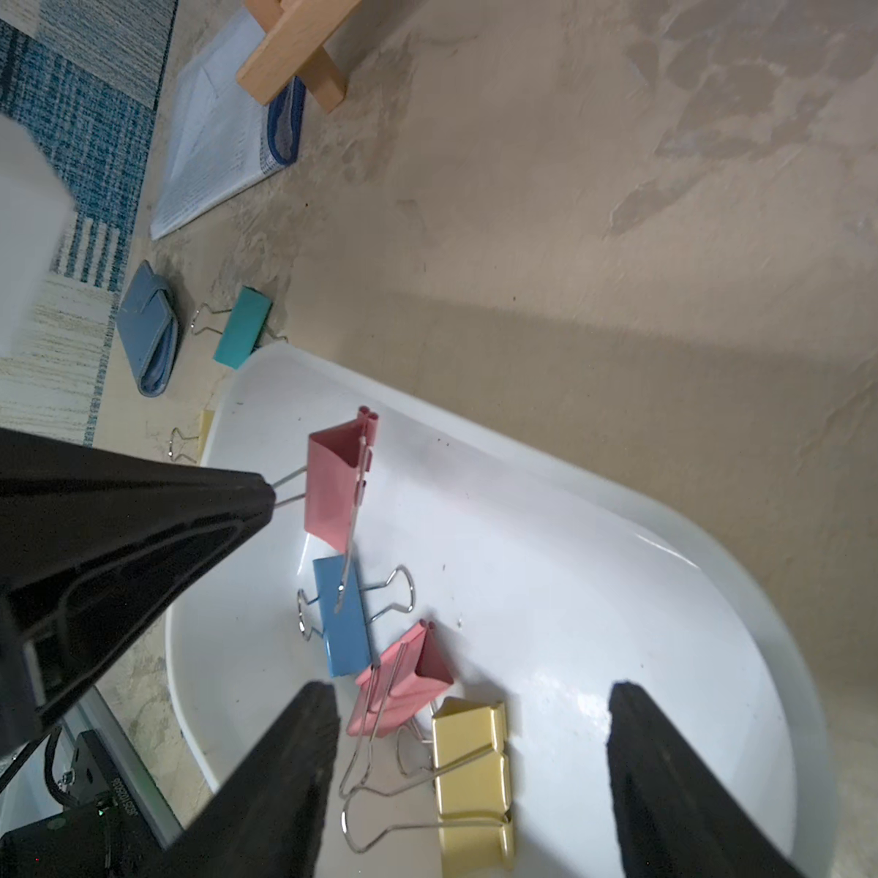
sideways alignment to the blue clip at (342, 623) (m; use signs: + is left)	0.062
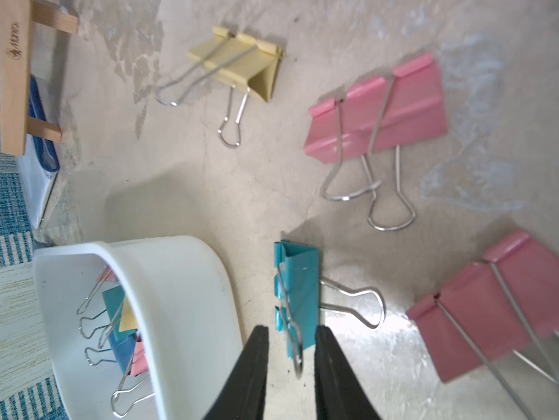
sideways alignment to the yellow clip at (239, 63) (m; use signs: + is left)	0.027
